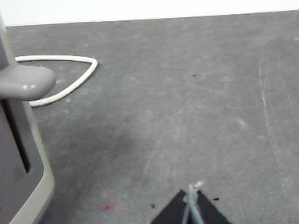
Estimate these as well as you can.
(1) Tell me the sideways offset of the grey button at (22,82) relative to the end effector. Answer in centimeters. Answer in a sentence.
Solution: For the fingers to line up with the grey button at (22,82), the hand should shift 9.5 cm to the left.
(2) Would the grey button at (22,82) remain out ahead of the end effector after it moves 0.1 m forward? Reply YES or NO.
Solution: NO.
